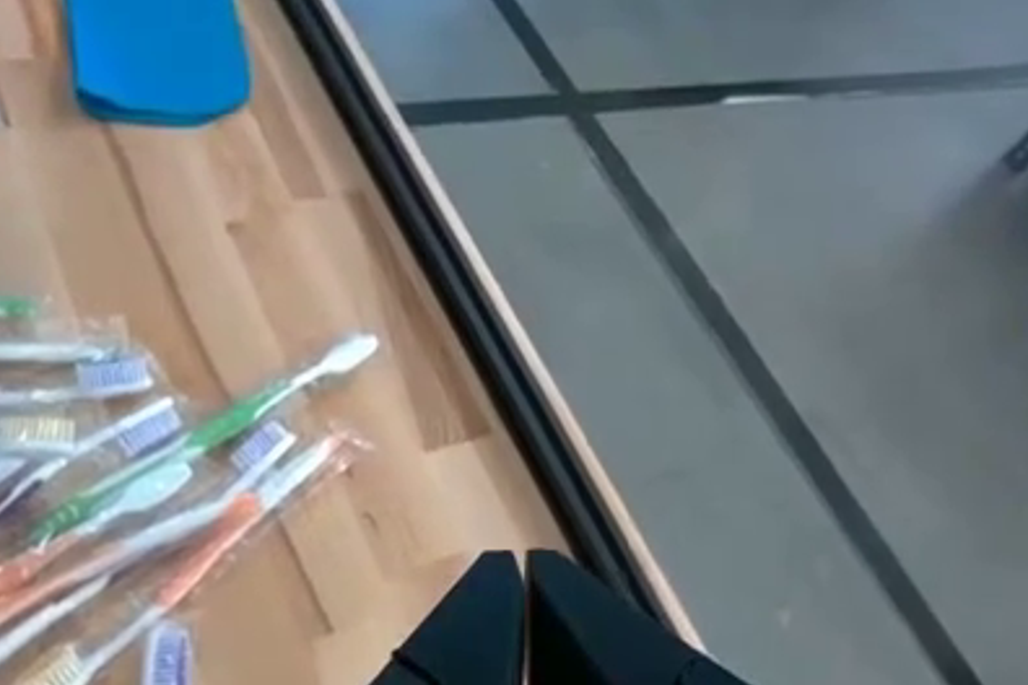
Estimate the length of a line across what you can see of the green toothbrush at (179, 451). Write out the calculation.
True size ≈ 18.4 cm
Opposite edges: (28, 539), (375, 339)
Size in the image = √((375 − 28)² + (539 − 339)²) = 401 px
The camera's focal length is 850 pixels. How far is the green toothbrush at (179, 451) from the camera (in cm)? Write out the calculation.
Depth = focal length × true size / size in the image = 850 × 18.4 / 401 = 39.0 cm
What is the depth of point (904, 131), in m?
2.458
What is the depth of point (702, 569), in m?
1.498
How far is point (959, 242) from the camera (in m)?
2.264
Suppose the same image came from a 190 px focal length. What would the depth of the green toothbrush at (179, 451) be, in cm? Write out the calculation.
Depth = focal length × true size / size in the image = 190 × 18.4 / 401 = 8.7 cm
